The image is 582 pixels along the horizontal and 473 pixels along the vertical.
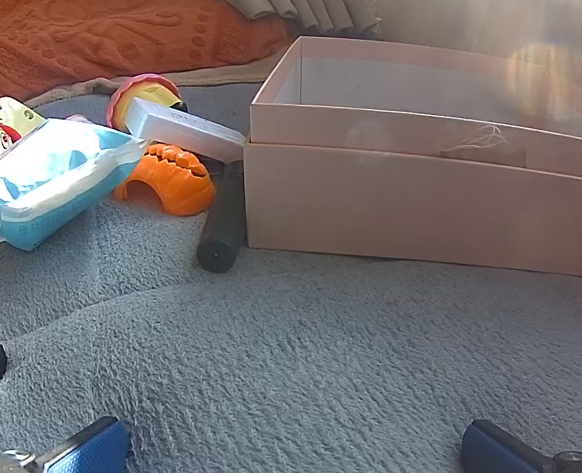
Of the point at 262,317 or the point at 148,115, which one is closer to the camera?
the point at 262,317

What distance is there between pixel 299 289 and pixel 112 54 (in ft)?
1.338

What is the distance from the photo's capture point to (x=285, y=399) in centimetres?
14.3

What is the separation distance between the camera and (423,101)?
357mm

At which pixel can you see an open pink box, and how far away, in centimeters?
(458, 182), 18.8 centimeters

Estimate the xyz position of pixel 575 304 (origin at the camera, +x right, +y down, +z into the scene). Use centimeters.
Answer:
(11.9, 2.5, 19.0)

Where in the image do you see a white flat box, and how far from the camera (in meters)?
[184, 127], 0.266 meters

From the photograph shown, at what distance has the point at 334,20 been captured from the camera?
561 mm

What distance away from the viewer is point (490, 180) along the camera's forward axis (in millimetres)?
186

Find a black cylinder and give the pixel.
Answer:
(222,223)

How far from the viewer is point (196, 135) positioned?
0.269m

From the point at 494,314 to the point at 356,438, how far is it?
3.24 inches

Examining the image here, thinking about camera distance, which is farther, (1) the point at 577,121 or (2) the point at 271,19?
(2) the point at 271,19

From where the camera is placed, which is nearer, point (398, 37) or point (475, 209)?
point (475, 209)

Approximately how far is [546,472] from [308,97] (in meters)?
0.330

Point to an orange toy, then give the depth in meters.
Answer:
(171, 179), 0.245 meters

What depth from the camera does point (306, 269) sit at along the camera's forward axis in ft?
0.676

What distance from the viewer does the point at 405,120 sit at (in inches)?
7.18

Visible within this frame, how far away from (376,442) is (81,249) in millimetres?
157

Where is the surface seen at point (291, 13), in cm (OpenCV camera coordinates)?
(0.0, -25.3, 54.1)

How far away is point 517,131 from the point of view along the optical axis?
0.582 ft

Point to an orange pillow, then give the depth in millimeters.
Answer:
(61,31), 487 millimeters
